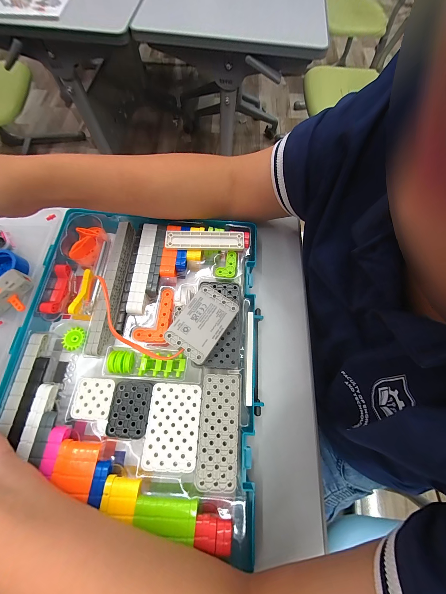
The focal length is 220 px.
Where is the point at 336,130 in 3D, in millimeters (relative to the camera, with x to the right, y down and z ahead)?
(100, -147, 194)

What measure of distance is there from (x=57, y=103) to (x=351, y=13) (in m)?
1.562

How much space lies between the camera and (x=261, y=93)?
1.147 m

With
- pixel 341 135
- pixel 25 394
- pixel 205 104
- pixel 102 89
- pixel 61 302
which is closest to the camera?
pixel 341 135

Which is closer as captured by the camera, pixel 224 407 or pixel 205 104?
pixel 224 407

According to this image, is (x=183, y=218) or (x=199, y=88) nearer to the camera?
(x=183, y=218)

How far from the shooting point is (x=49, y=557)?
14.1 centimetres

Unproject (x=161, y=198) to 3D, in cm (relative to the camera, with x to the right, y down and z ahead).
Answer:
(-7.1, -11.4, 25.5)

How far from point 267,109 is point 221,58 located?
0.843m

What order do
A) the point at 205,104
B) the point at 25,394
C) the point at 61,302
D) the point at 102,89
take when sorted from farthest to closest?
the point at 205,104 > the point at 102,89 > the point at 61,302 > the point at 25,394

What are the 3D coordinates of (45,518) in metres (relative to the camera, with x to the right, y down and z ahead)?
(-0.127, 0.159, 0.158)

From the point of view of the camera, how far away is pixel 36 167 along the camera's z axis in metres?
0.184

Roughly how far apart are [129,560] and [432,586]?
0.562 feet

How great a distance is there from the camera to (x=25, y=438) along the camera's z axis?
0.207 metres

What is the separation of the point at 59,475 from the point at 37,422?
53 millimetres

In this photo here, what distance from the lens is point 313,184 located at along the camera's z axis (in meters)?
0.222

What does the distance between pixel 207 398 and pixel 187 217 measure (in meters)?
0.221

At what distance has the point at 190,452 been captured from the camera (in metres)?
0.212

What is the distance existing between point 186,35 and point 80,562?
0.851 m

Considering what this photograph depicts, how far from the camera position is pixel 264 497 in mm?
236

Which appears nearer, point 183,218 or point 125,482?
point 125,482

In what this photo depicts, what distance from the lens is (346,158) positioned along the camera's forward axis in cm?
19.1

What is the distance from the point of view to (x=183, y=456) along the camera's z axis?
0.211 m
